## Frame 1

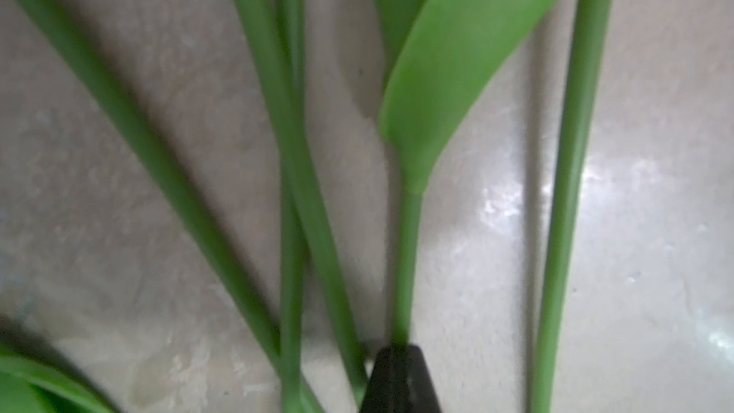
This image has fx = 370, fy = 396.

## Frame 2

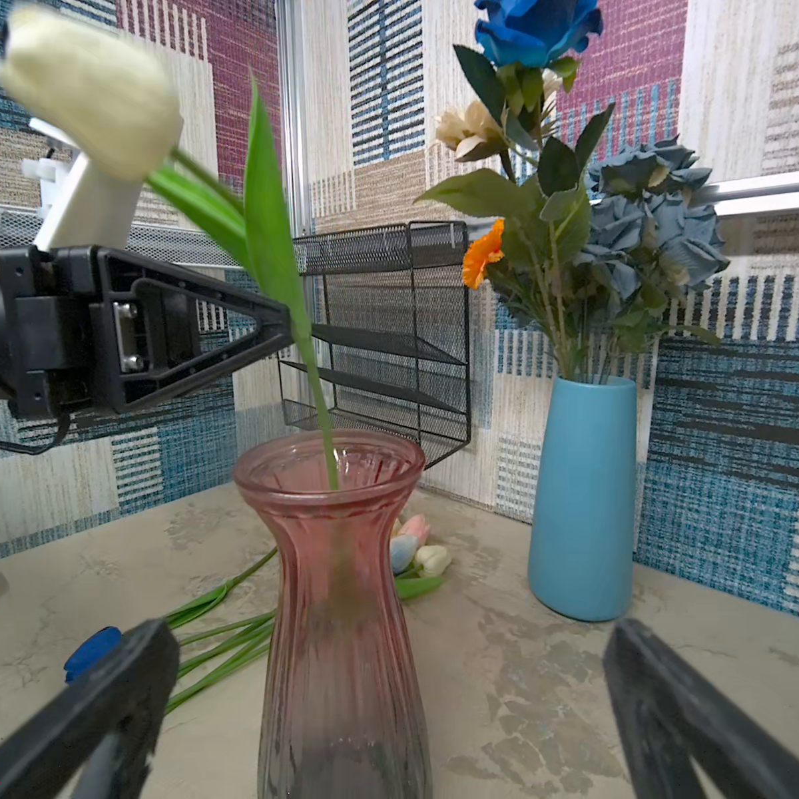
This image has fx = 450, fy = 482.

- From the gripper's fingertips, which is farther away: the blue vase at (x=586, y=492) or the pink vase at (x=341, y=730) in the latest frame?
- the blue vase
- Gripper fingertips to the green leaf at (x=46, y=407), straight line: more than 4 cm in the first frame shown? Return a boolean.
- true
